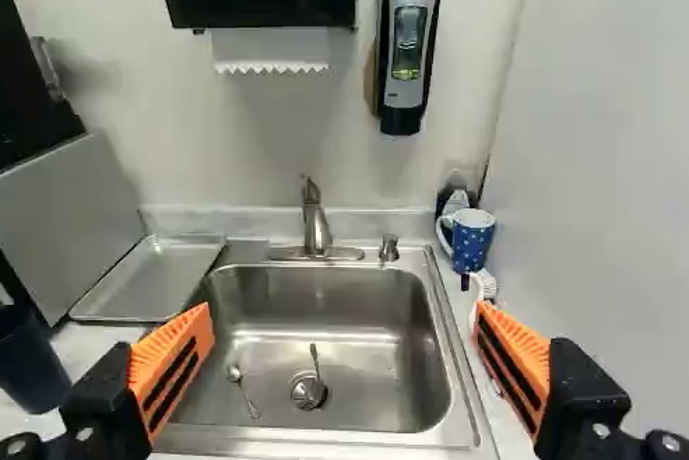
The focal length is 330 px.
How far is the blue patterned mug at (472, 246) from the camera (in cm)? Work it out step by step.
Real size ≈ 13.7 cm
Edges: (460, 211), (480, 267)
Apparent size = √((480 − 460)² + (267 − 211)²) = 59 px
Depth = focal length × real size ÷ apparent size = 330 × 13.7 ÷ 59 = 76.6 cm
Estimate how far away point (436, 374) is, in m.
0.619
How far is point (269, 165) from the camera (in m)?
0.882
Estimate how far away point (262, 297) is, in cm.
89.9
